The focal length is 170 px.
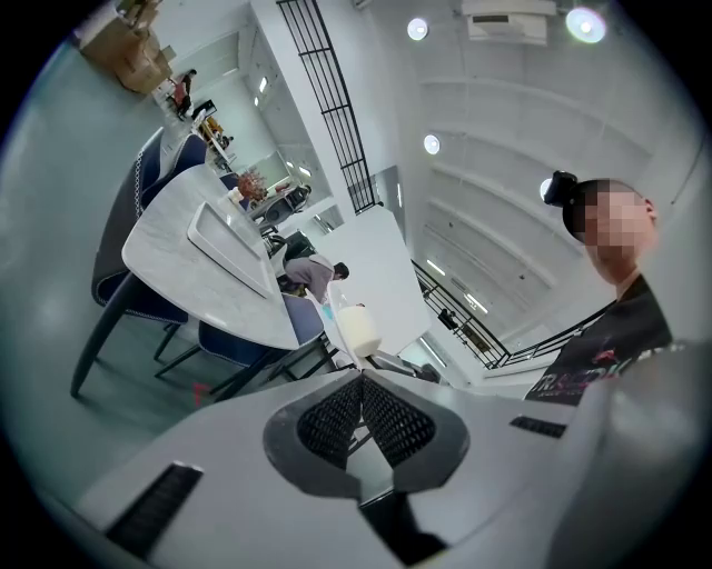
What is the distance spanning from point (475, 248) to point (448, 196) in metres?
1.919

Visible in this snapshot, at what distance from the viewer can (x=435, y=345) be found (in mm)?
4345

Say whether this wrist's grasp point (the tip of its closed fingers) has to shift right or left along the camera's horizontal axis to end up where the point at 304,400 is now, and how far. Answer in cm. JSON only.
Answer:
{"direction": "left", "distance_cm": 3.3}

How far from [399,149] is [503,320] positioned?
22.052ft

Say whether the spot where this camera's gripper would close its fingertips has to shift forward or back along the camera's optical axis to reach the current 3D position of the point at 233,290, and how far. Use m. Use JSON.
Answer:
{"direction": "forward", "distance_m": 0.318}

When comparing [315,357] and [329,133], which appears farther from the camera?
[329,133]

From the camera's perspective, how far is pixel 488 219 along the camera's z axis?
3.934m

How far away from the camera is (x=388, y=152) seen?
4155 mm

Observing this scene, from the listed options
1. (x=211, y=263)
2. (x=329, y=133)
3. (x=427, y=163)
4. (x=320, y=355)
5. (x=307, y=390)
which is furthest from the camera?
(x=427, y=163)

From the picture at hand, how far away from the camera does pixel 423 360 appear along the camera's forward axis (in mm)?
4337

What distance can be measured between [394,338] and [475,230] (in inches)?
170.81

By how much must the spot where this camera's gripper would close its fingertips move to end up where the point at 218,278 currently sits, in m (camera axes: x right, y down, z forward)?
(-0.397, -0.078, 0.279)

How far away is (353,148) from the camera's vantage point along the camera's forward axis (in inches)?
144.67

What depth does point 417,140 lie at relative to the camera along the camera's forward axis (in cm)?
375.9

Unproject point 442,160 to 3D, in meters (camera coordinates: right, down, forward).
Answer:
(2.418, -3.680, 3.895)

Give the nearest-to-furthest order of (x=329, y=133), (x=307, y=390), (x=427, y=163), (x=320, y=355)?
(x=307, y=390) → (x=320, y=355) → (x=329, y=133) → (x=427, y=163)

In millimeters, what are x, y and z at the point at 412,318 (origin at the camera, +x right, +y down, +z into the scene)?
(1009, 587, 3061)

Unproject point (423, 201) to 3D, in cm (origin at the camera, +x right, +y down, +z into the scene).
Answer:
(236.5, -314.2, 554.7)

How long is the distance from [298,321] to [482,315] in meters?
6.812

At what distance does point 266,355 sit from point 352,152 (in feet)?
16.314

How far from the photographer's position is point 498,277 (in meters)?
4.517

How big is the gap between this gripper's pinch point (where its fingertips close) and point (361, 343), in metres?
0.095

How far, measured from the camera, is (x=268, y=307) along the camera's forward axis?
1.961ft

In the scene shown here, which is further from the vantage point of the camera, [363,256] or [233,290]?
[363,256]

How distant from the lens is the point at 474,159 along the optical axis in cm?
312.7

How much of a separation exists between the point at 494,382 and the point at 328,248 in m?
4.690

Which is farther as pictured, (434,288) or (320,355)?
(434,288)
